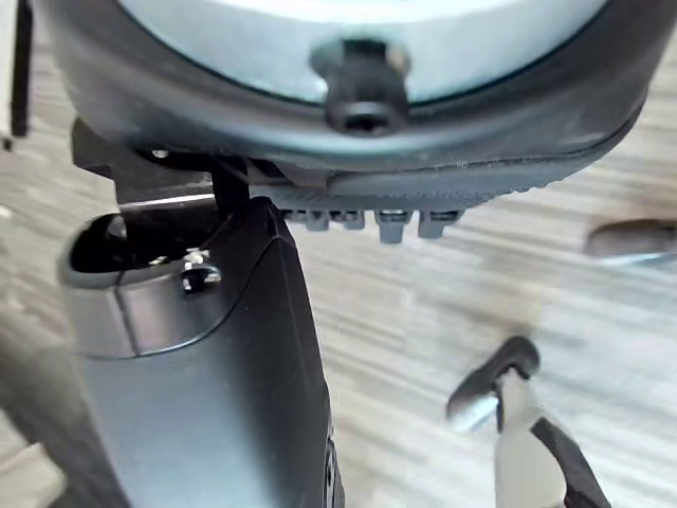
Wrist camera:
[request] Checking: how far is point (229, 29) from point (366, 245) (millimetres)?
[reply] approx 618 mm
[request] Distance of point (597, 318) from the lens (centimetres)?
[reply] Depth: 54 cm.
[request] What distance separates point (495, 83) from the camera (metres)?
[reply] The depth is 0.05 m.
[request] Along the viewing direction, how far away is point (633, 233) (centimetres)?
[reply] It's about 48 cm away.
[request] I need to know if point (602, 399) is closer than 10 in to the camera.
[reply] no
